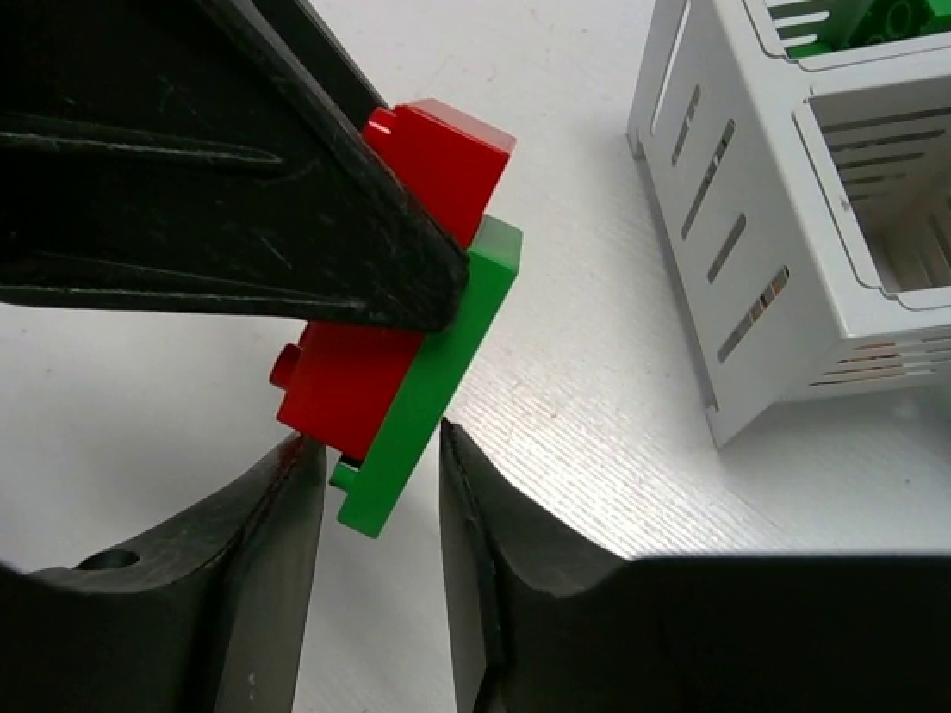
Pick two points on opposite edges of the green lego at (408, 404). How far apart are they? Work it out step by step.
True size ~ 6.7 cm
Opposite edges: (345, 524), (505, 225)
Size in the image = sqrt((505 - 345)**2 + (524 - 225)**2) = 339 px
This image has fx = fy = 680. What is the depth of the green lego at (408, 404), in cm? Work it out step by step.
Depth = focal length * true size / size in the image = 680 * 6.7 / 339 = 13.4 cm
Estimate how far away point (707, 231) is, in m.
0.283
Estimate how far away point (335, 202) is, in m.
0.105
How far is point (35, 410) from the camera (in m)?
0.374
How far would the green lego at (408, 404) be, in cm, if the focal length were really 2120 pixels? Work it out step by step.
Depth = focal length * true size / size in the image = 2120 * 6.7 / 339 = 41.9 cm
